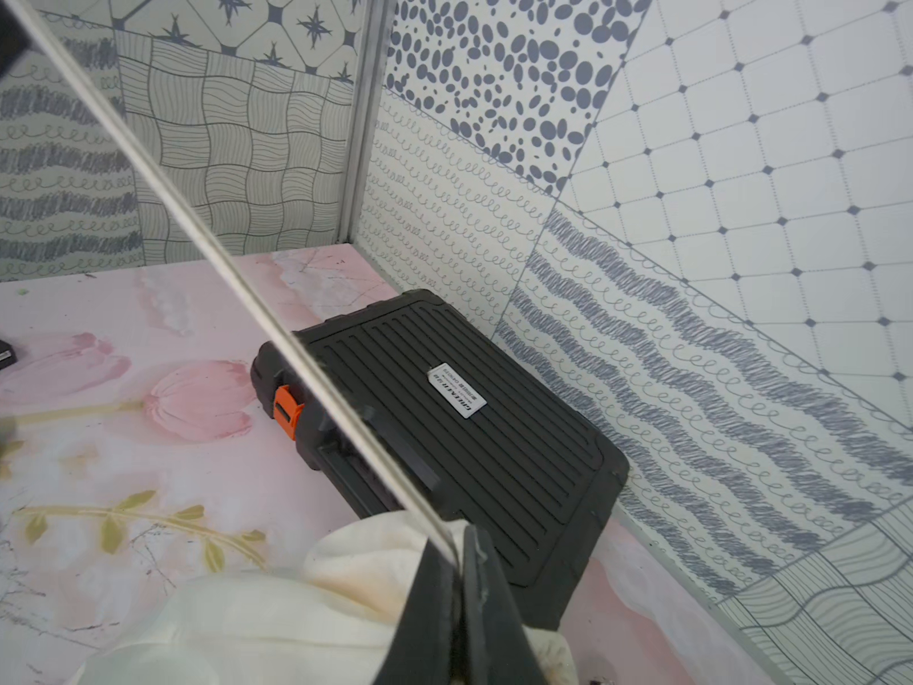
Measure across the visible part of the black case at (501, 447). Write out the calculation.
True size ≈ 35.8 cm
Edges: (385, 300), (588, 557)
Size in the image = √((588 − 385)² + (557 − 300)²) = 328 px
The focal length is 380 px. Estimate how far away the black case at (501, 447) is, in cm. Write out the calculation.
Depth = focal length × true size ÷ size in the image = 380 × 35.8 ÷ 328 = 41.5 cm
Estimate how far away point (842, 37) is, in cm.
29.5
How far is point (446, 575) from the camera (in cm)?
7.7
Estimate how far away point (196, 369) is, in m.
0.44
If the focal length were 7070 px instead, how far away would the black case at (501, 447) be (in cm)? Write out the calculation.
Depth = focal length × true size ÷ size in the image = 7070 × 35.8 ÷ 328 = 771.7 cm
